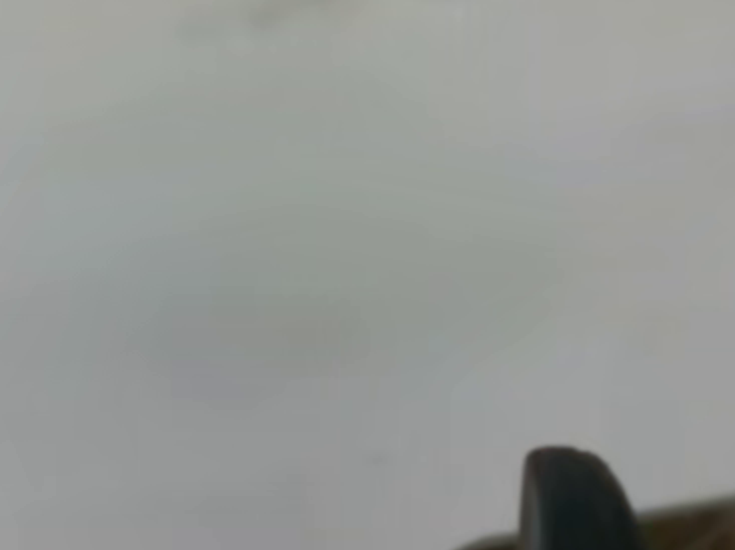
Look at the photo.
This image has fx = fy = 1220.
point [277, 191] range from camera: 522 millimeters
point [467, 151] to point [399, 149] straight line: 29 millimeters
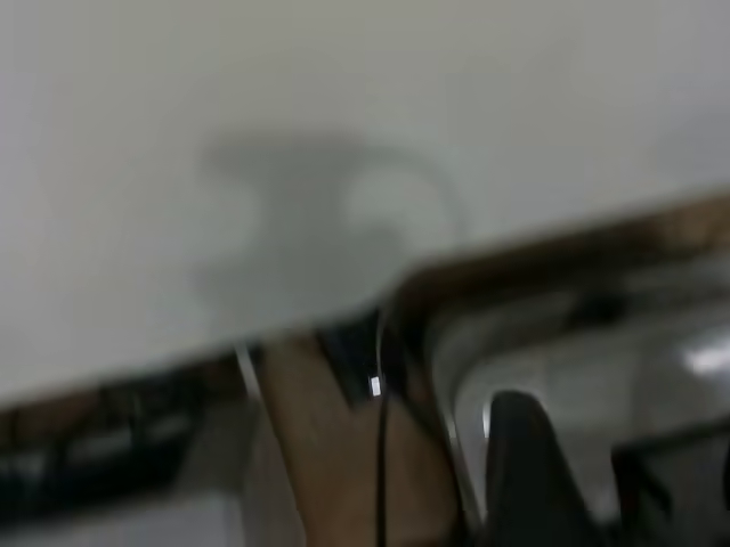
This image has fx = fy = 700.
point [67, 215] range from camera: 451 millimeters
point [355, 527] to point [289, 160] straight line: 656 millimeters
